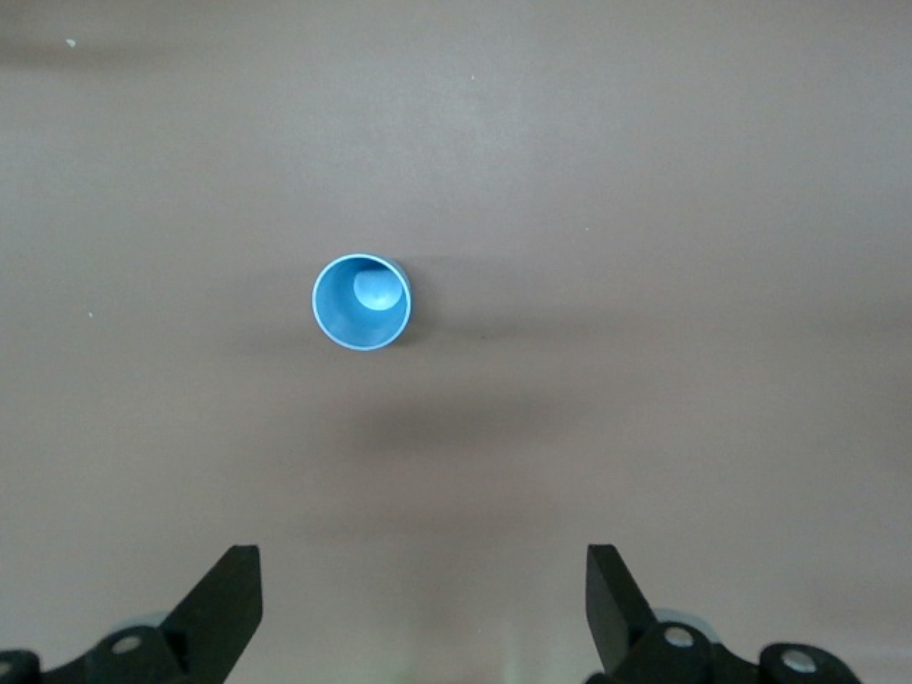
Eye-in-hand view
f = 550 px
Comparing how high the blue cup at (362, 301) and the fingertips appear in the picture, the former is higher.
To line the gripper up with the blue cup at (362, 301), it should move 86 millimetres left and 75 millimetres up.
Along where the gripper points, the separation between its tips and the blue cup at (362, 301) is 384 millimetres.
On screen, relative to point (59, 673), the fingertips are higher.
